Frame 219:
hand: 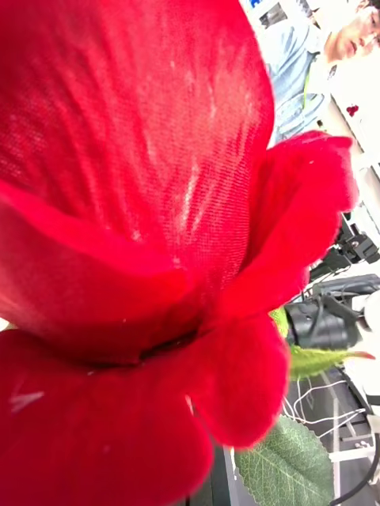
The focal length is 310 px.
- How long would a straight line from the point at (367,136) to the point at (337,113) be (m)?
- Around 0.50 m.
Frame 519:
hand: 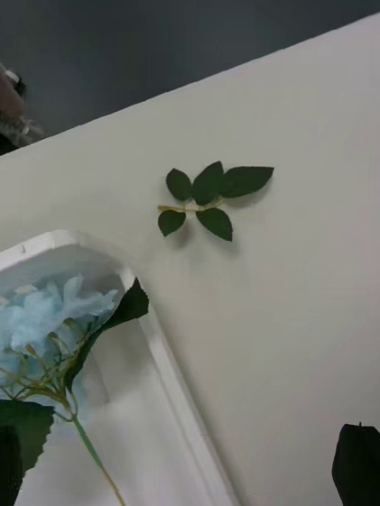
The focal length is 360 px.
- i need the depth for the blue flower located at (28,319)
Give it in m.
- Around 0.26 m.
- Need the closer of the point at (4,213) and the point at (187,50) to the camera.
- The point at (4,213).
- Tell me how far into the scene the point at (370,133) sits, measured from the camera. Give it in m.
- Around 0.44 m.
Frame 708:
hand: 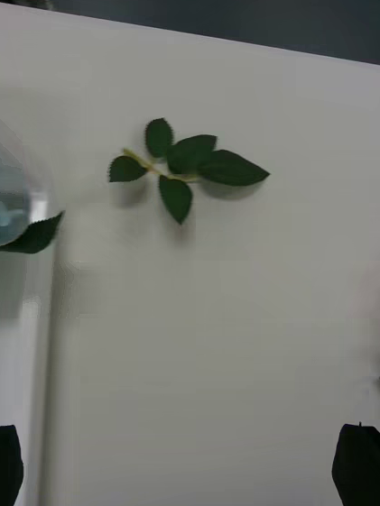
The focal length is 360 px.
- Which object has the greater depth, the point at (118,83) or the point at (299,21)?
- The point at (299,21).
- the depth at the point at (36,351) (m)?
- Around 0.24 m.
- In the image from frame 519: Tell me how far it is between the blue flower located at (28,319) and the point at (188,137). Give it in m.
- Around 0.28 m.
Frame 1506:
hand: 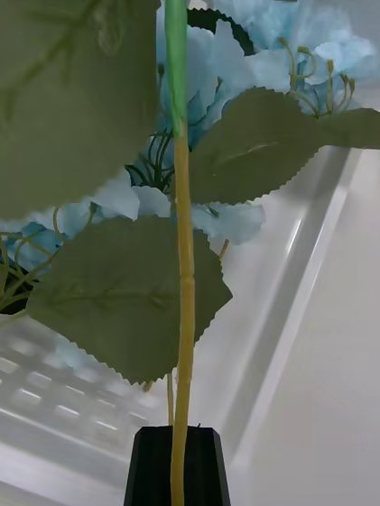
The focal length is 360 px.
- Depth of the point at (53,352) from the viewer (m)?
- Around 0.26 m.
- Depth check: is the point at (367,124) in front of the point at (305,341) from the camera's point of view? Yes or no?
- Yes.
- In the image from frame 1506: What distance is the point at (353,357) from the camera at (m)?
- Around 0.34 m.
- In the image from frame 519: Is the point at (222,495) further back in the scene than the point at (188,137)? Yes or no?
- No.
